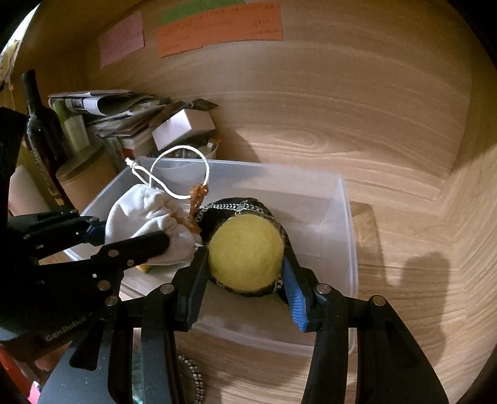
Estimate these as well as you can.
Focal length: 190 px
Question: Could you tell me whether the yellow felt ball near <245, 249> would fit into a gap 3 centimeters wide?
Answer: no

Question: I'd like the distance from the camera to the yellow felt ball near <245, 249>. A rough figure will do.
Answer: 10 centimeters

